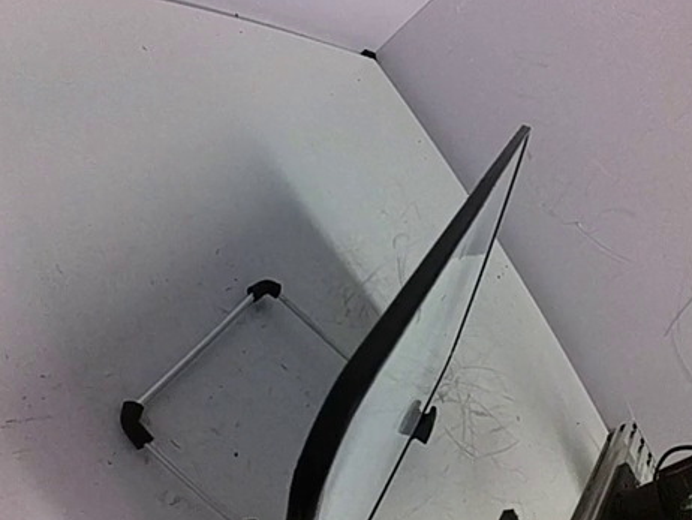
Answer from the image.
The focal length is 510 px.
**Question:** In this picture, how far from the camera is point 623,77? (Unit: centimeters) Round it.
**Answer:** 62 cm.

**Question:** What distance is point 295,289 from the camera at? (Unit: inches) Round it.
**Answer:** 15 in.

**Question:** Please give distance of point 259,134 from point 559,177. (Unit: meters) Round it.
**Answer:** 0.45 m.

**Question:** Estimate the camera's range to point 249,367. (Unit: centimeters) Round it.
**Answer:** 32 cm.

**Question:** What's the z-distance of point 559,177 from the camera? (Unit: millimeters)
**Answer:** 700 mm.

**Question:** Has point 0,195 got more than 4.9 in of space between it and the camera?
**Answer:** Yes.

